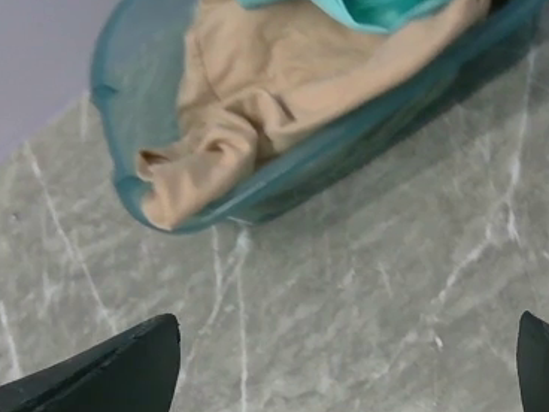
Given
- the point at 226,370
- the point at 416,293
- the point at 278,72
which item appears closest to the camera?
the point at 416,293

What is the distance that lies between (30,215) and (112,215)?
0.12m

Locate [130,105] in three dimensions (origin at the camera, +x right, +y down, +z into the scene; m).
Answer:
(-0.118, -0.083, 0.521)

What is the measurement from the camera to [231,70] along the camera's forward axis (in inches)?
19.99

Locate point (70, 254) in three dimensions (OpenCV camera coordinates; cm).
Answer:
(-19.2, 4.8, 59.3)

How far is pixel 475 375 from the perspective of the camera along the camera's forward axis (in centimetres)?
35.3

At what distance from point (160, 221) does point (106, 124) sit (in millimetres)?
142

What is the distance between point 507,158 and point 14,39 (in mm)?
463

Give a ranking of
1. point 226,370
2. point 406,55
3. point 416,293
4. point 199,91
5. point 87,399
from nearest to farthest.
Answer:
1. point 87,399
2. point 406,55
3. point 416,293
4. point 226,370
5. point 199,91

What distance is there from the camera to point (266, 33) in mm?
488

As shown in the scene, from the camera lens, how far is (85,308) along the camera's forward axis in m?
0.56

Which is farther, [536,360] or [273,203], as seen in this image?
[273,203]

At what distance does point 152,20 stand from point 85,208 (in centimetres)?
19.2

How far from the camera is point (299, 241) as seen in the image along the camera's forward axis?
0.46 m

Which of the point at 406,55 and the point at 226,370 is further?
the point at 226,370

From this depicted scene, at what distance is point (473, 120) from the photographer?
41.6 centimetres

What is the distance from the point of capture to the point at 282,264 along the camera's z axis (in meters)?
0.46

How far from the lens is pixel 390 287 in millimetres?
406

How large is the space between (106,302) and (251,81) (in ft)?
0.77

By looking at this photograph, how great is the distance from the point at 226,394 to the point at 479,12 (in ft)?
1.05

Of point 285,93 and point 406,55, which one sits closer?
point 406,55

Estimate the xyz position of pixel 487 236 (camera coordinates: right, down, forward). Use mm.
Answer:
(143, 20, 381)

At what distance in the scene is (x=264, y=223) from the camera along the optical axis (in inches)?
19.01
